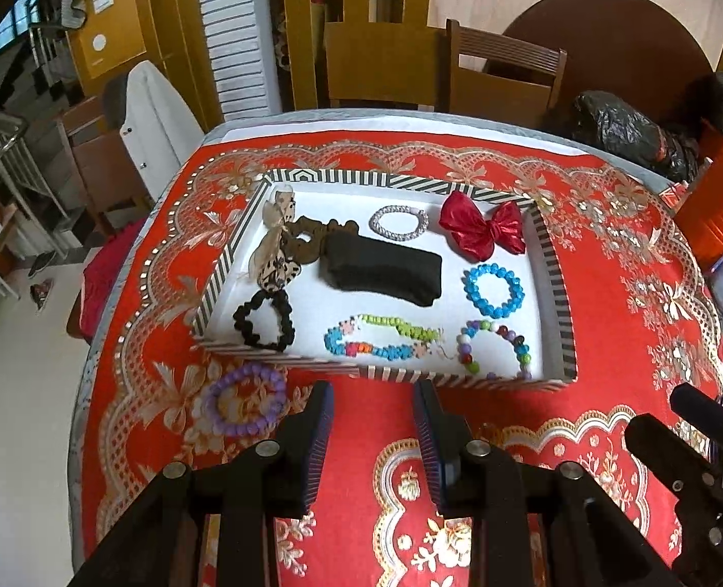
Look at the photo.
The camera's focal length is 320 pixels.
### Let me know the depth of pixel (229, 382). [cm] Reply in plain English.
25.0 centimetres or so.

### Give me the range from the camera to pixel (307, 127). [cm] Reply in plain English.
48.8 centimetres from the camera.

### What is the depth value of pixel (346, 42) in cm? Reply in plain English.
Close to 71.2 centimetres.

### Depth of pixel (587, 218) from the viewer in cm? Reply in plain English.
It's about 37.3 centimetres away.

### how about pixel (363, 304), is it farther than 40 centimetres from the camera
no

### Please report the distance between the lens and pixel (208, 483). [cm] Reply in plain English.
Pixel (208, 483) sits about 6.6 centimetres away.

